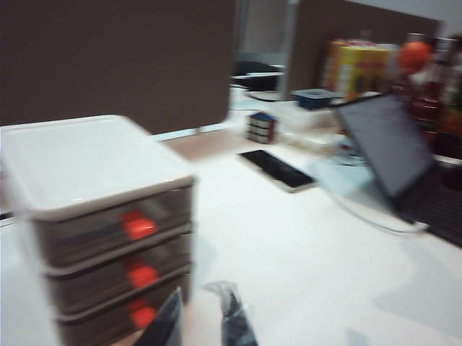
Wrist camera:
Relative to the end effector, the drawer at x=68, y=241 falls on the left.
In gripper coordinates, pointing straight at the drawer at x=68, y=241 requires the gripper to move down.
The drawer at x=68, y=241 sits 9.4 inches from the camera.
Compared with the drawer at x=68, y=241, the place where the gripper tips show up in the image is lower.
